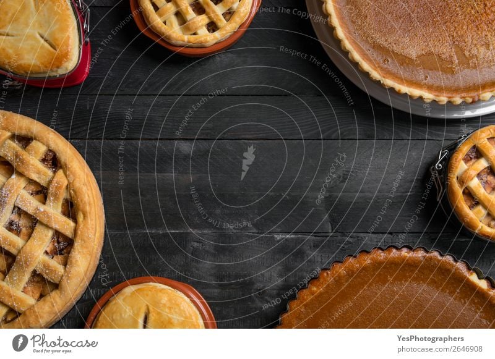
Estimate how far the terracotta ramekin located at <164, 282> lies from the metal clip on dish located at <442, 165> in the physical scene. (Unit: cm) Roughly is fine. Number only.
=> 28
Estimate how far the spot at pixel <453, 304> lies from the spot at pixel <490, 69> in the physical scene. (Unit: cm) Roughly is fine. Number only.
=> 22
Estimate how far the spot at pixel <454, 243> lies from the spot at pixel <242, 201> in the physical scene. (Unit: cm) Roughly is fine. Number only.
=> 21
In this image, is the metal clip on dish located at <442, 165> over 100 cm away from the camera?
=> No
